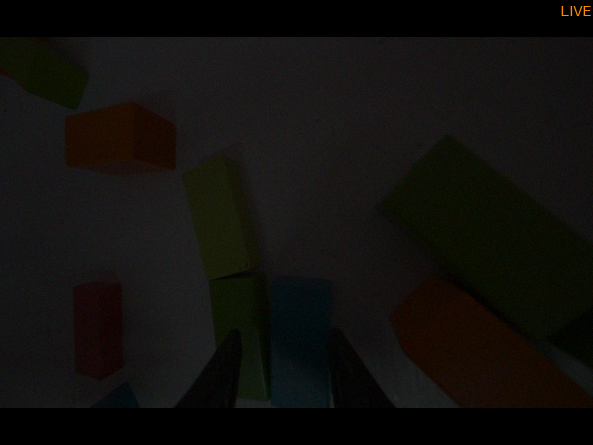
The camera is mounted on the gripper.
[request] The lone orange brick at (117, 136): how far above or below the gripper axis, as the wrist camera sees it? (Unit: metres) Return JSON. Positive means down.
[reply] {"down_m": -0.076}
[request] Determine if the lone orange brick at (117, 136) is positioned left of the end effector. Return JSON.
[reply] {"value": true}
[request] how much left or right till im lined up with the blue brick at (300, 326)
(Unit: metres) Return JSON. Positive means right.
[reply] {"right_m": 0.006}
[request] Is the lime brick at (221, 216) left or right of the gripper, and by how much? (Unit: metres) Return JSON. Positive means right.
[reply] {"right_m": -0.036}
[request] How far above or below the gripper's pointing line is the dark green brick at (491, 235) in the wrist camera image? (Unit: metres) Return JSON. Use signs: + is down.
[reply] {"down_m": -0.055}
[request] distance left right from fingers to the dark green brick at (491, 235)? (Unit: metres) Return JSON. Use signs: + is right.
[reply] {"right_m": 0.065}
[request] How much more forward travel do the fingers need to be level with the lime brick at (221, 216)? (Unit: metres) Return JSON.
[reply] {"value_m": 0.040}
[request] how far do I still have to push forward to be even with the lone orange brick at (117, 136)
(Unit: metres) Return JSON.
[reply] {"value_m": 0.060}
